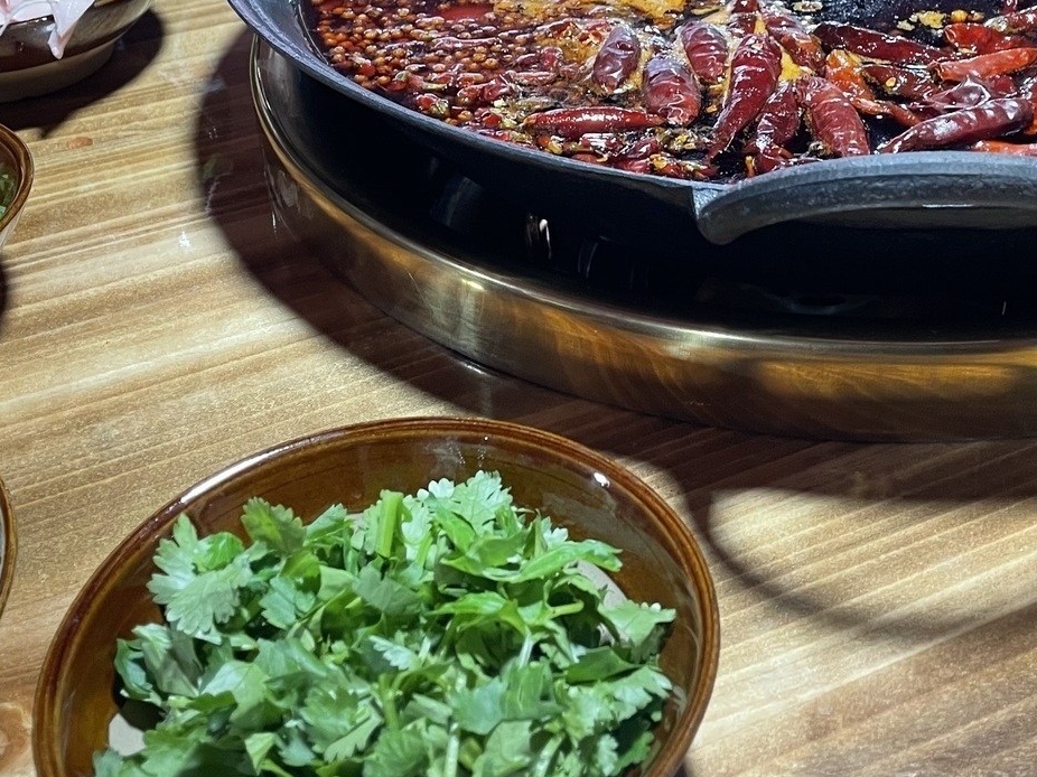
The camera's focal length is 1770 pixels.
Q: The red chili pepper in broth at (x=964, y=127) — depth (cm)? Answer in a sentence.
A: From where the picture was taken, the red chili pepper in broth at (x=964, y=127) is about 52.1 cm away.
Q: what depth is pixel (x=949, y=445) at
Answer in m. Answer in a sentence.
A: Looking through the camera, pixel (x=949, y=445) is about 0.465 m away.
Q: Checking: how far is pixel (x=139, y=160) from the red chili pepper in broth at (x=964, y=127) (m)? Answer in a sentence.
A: The estimated distance from the red chili pepper in broth at (x=964, y=127) to pixel (x=139, y=160) is 0.267 m.
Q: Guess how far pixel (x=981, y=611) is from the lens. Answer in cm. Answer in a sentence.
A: Looking through the camera, pixel (x=981, y=611) is about 42.3 cm away.
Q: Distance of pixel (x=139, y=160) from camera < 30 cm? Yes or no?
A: no
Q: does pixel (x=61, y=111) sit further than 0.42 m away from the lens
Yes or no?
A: yes
